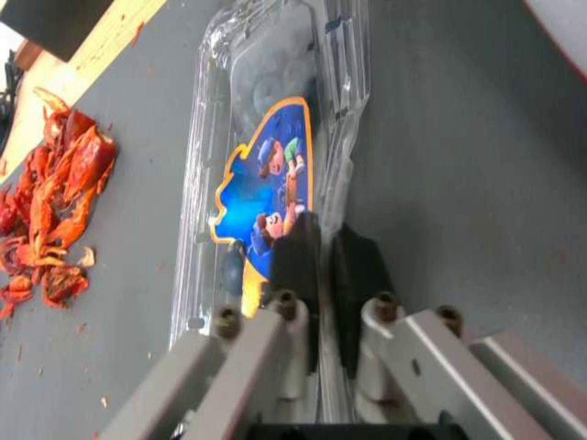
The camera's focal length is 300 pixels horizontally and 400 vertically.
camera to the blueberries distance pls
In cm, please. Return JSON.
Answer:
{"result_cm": 16.3}
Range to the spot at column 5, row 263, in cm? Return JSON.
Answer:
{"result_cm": 32.1}
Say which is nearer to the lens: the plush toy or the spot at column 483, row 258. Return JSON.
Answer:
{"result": null}
